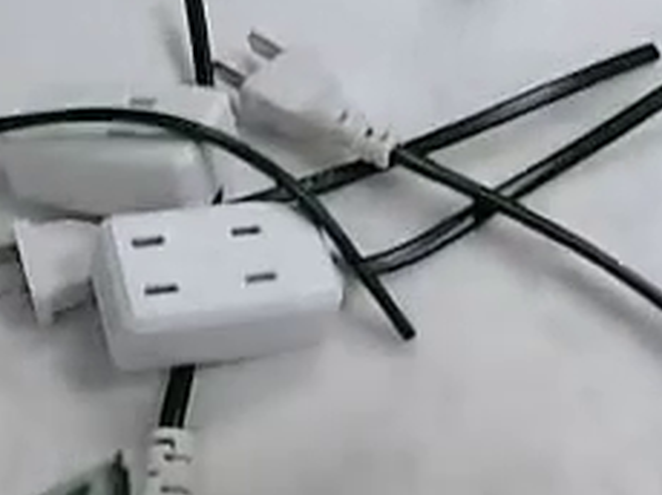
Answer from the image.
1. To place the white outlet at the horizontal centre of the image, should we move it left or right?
Right.
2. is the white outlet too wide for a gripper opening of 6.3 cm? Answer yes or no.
No.
